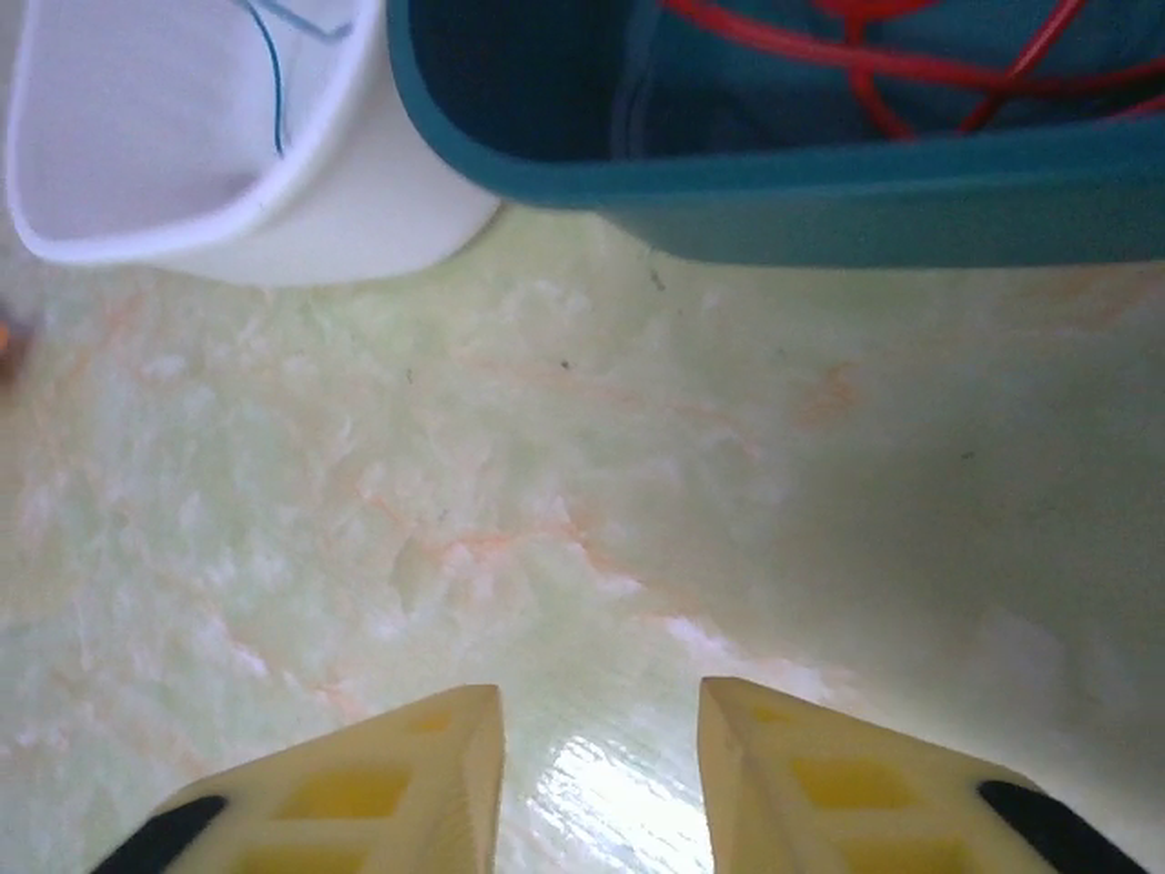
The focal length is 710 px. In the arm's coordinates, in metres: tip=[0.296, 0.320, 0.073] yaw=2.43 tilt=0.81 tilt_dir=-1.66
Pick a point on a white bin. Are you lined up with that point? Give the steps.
White bin: at (142, 159)
Going straight down, the gripper lands at: (756, 664)
Offset right in the picture ≈ -0.183 m
Offset up in the picture ≈ 0.157 m
Picture right, in the arm's axes = (cos(yaw), sin(yaw)) = (cos(2.43), sin(2.43)) = (-0.757, 0.653)
Picture up, in the arm's axes = (-sin(yaw), cos(yaw)) = (-0.653, -0.757)
Move = offset right * picture right + offset up * picture up = -0.183 * (-0.757, 0.653) + 0.157 * (-0.653, -0.757) = (0.036, -0.238) m
New position = tip + move = (0.296, 0.320) + (0.036, -0.238) = (0.332, 0.082) m
Distance to move = sqrt(0.036^2 + (-0.238)^2) = 0.241 m
Lined up (within 0.02 m)? 0.241 >= 0.02, so no
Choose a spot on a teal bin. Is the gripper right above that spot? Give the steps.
Teal bin: at (608, 82)
Going straight down, the gripper lands at: (756, 664)
Offset right in the picture ≈ -0.021 m
Offset up in the picture ≈ 0.132 m
Picture right, in the arm's axes = (cos(yaw), sin(yaw)) = (cos(2.43), sin(2.43)) = (-0.757, 0.653)
Picture up, in the arm's axes = (-sin(yaw), cos(yaw)) = (-0.653, -0.757)
Move = offset right * picture right + offset up * picture up = -0.021 * (-0.757, 0.653) + 0.132 * (-0.653, -0.757) = (-0.070, -0.114) m
New position = tip + move = (0.296, 0.320) + (-0.070, -0.114) = (0.226, 0.206) m
Distance to move = sqrt((-0.070)^2 + (-0.114)^2) = 0.134 m
Lined up (within 0.02 m)? 0.134 >= 0.02, so no
